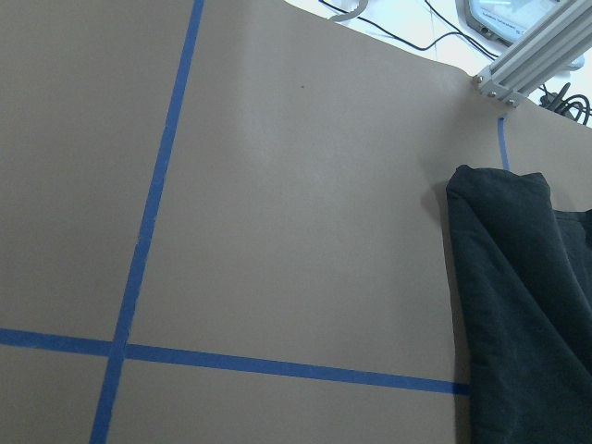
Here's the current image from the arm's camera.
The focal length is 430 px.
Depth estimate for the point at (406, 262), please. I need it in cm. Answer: The camera is 41.8 cm from the point at (406, 262).
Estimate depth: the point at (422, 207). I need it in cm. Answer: The point at (422, 207) sits about 45.4 cm away.
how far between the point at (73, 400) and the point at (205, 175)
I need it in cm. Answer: ~19.3 cm
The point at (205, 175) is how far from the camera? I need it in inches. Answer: The point at (205, 175) sits about 14.5 in away.
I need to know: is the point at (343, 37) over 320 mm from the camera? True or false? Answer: True
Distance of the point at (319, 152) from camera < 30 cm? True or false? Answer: False
